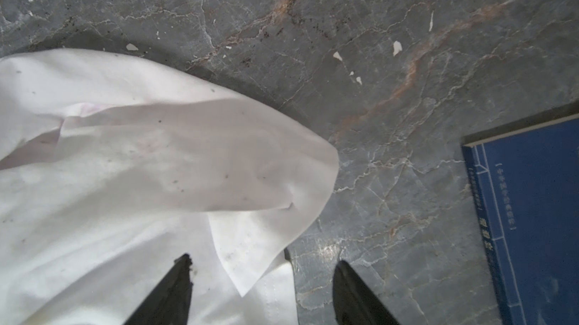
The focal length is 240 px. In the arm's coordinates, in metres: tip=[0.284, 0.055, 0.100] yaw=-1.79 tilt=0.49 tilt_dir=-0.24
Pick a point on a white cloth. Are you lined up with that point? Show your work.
White cloth: pixel (109, 164)
Spot straight below the gripper: (269, 207)
Offset right in the picture ~ -0.113 m
Offset up in the picture ~ 0.032 m
Picture right, in the arm's axes = (cos(yaw), sin(yaw)) = (cos(-1.79), sin(-1.79)) = (-0.217, -0.976)
Picture up, in the arm's axes = (-sin(yaw), cos(yaw)) = (0.976, -0.217)
Move = offset right * picture right + offset up * picture up = -0.113 * (-0.217, -0.976) + 0.032 * (0.976, -0.217) = (0.056, 0.103) m
Goal = tip + move = (0.284, 0.055) + (0.056, 0.103) = (0.340, 0.158) m
Distance to move = sqrt(0.056**2 + 0.103**2) = 0.117 m
Lined up (within 0.02 m)? 0.117 >= 0.02, so no
